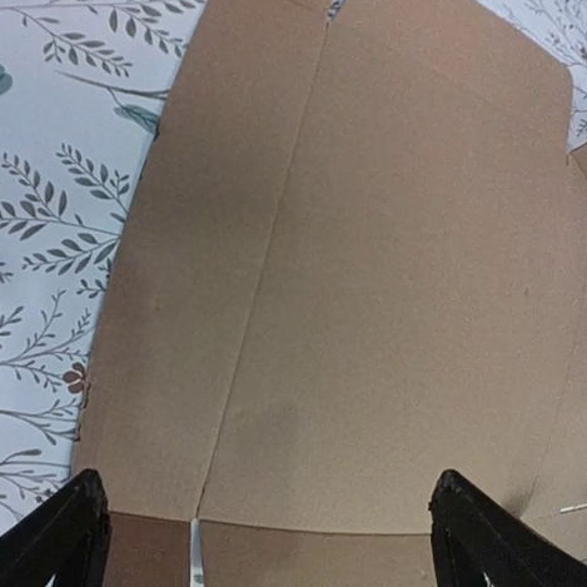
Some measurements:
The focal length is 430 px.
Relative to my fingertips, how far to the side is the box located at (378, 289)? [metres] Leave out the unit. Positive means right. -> 0.052
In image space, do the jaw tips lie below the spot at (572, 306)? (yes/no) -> yes
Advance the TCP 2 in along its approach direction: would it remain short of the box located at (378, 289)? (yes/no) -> yes
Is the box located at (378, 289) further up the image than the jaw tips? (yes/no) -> yes
